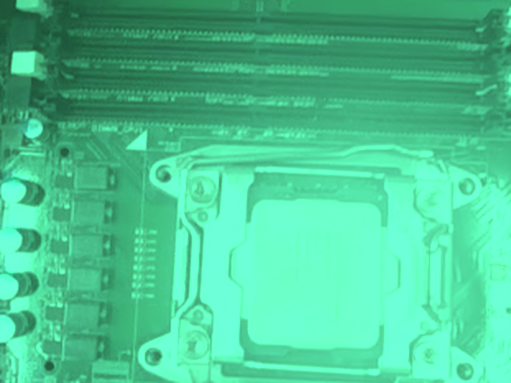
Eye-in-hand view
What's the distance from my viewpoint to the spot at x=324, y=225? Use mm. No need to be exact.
194 mm.
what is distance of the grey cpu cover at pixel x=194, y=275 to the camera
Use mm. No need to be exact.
195 mm.
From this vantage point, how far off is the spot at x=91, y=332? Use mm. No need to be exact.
197 mm.
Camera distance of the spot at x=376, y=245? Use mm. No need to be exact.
194 mm.
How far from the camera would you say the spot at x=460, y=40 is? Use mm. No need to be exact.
206 mm.
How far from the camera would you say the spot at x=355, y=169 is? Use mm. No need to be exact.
201 mm.
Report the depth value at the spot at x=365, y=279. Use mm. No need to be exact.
193 mm.
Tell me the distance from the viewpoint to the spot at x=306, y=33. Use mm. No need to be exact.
207 mm.
